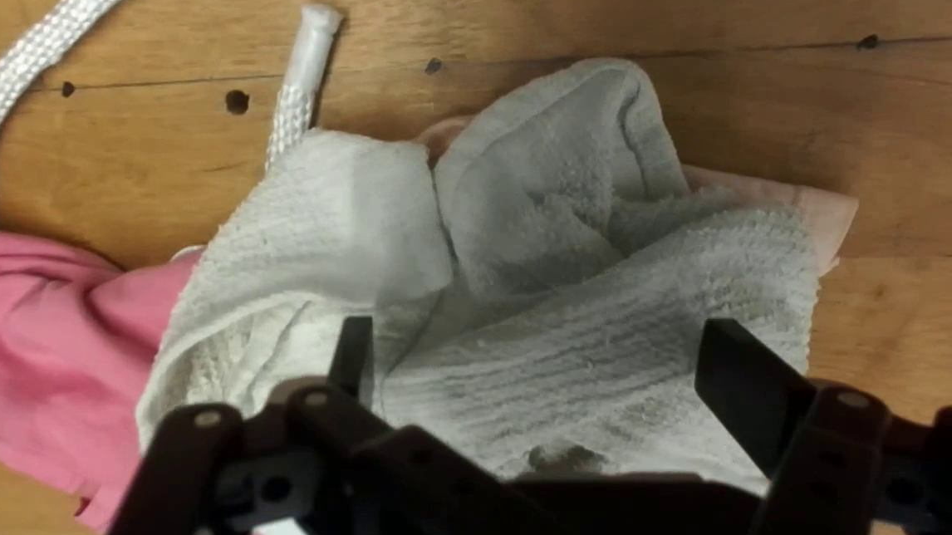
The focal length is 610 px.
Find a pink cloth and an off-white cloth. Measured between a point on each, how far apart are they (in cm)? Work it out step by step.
Pink cloth: pixel (26, 327), depth ≈ 22.2 cm
Off-white cloth: pixel (540, 273), depth ≈ 17.5 cm
Gap across the image ≈ 17.9 cm
Depth gap = 22.2 − 17.5 = 4.7 cm
Total distance = √(gap across the image² + depth gap²) = √(17.9² + 4.7²) = 18.5 cm
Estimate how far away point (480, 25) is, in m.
0.214
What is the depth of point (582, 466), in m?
0.188
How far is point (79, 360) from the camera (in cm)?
21.9
